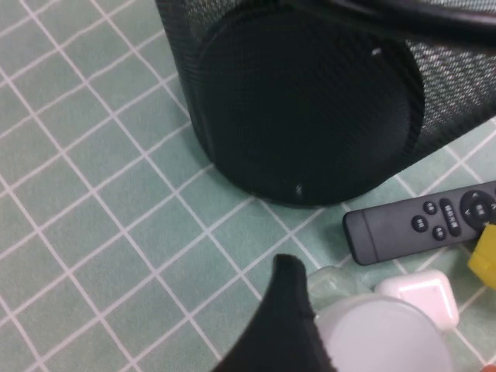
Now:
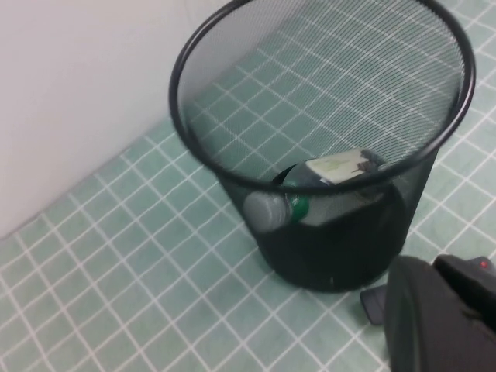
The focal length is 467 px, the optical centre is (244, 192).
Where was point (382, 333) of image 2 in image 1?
[367, 275]
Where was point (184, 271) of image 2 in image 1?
[62, 147]
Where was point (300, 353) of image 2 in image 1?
[242, 293]
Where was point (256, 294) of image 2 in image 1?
[182, 198]
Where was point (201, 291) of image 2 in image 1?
[92, 182]
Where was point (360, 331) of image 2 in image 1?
[334, 266]
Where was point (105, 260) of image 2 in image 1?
out of view
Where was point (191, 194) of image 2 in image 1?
[83, 14]
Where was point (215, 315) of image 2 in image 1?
[115, 223]
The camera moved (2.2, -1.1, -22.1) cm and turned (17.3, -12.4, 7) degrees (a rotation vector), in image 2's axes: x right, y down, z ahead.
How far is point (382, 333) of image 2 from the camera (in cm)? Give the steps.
Same point in image 1: (367, 275)
Lens distortion: small
Without the rotation = (367, 275) rotated by (-17.3, 12.4, -7) degrees = (526, 424)
Parallax in x = 526 - 382 = 144 px
Pixels from centre = 526 - 244 = 282 px
Depth = (focal length × move right - pixels from centre × move ahead) / parallax = (467 × 2.2 - 282 × (-22.1)) / 144 = (1027.4 - (-6232.2)) / 144 = 7259.6 / 144 = 50.4 cm
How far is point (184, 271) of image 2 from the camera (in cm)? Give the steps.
Same point in image 1: (62, 147)
Lens distortion: small
Without the rotation = (62, 147) rotated by (-17.3, 12.4, -7) degrees = (173, 304)
Parallax in y = 304 - 271 = 33 px
Pixels from centre = 304 - 192 = 112 px
Depth = (focal length × move down - pixels from centre × move ahead) / parallax = (467 × (-1.1) - 112 × (-22.1)) / 33 = (-513.7 - (-2475.2)) / 33 = 1961.5 / 33 = 59.4 cm
